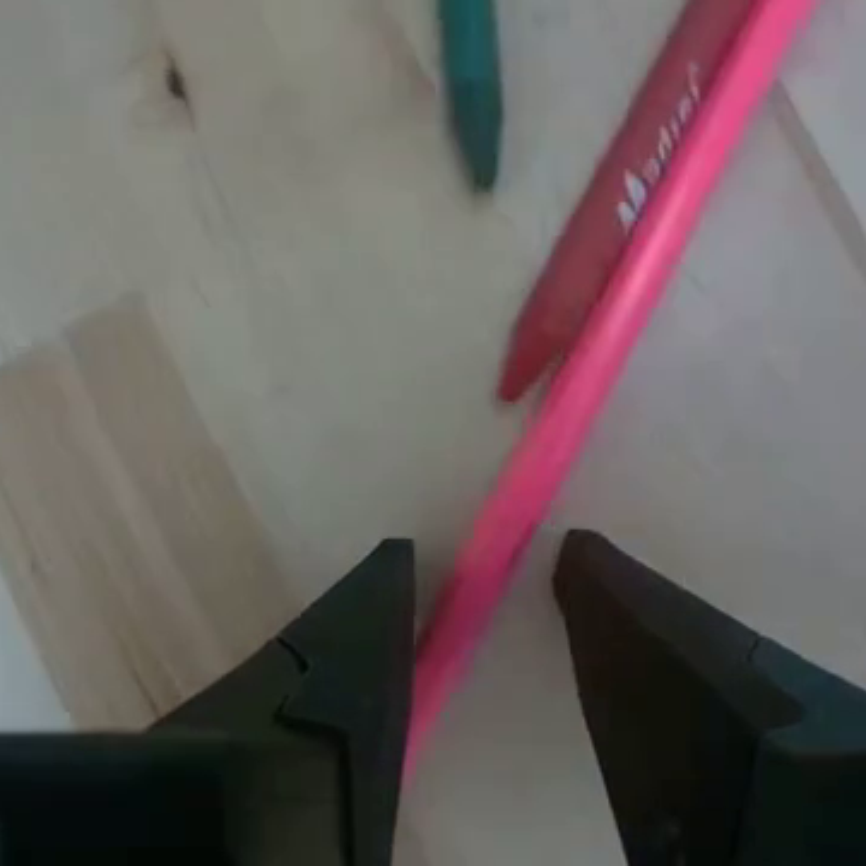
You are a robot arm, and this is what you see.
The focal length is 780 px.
If this photo were printed mirror-reversed across a two-page spread, which page would the red pencil seen at (595, 236) be on, left or right?
left
If a horizontal line sweeps down the photo from its top edge, which would it touch first, the green pen seen at (477, 97) or the thin pink pencil seen at (542, 458)?
the green pen
Viewed upside down, would the green pen seen at (477, 97) look lower in the photo than the red pencil seen at (595, 236)?
yes
